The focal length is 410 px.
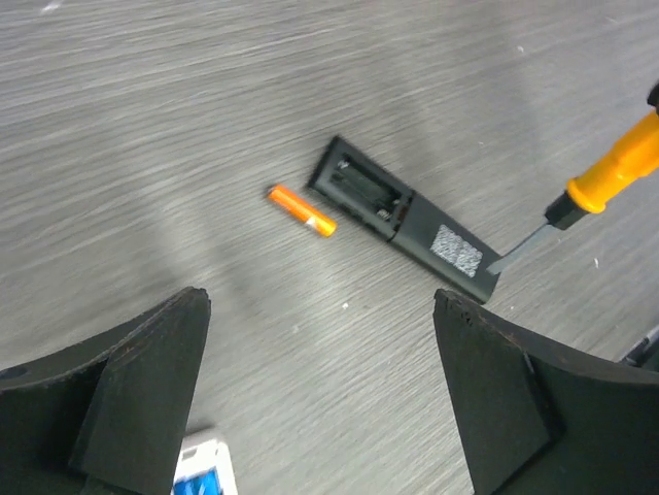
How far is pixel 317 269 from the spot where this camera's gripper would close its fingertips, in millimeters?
92

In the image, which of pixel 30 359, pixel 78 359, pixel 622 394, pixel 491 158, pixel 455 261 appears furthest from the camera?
pixel 491 158

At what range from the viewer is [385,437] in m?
0.259

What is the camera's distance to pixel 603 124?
14.27 inches

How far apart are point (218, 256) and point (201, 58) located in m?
0.106

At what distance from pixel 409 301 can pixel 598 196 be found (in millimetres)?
131

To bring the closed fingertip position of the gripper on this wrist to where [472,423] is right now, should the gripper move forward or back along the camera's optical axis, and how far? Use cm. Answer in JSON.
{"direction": "back", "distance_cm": 3.8}

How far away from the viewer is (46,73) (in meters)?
0.185

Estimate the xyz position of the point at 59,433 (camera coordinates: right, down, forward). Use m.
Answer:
(-0.044, 0.030, 0.065)

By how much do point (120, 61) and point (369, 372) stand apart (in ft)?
0.723

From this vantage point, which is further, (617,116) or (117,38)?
(617,116)

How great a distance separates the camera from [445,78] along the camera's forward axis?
0.934 feet

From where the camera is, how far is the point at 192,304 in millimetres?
129

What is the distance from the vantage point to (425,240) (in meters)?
0.257

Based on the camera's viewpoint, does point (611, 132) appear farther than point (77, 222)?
Yes

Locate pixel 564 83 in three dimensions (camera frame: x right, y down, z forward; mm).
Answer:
(200, -142, 341)

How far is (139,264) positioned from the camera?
0.200 m

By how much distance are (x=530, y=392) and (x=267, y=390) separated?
17.2cm

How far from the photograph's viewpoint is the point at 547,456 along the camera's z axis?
7.5cm

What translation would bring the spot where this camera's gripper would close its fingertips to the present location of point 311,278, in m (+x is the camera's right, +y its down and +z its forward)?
(-0.008, -0.001, 0.090)

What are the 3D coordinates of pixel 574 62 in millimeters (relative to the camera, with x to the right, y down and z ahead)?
(211, -162, 347)

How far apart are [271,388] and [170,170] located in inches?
5.11

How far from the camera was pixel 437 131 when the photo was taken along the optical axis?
28.1 cm

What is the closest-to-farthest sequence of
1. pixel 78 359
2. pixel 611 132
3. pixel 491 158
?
1. pixel 78 359
2. pixel 491 158
3. pixel 611 132

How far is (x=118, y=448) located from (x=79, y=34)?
0.194 metres

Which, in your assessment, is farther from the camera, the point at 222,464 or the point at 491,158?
the point at 491,158

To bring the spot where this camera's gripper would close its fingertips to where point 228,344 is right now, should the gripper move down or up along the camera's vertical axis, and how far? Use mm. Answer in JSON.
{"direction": "down", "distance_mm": 33}
